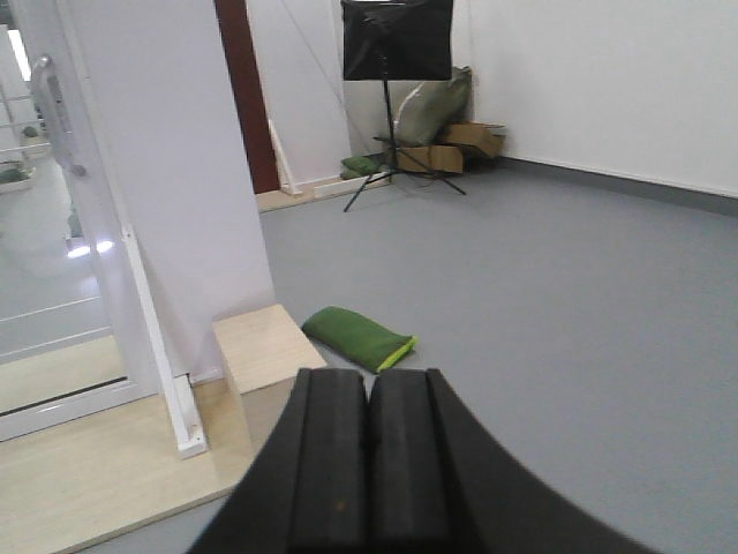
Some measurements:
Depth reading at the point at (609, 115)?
10.3 ft.
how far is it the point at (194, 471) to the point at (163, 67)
3.6 ft.
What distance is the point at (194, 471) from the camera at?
4.8 ft.
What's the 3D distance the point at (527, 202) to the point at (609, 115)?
2.1 ft.
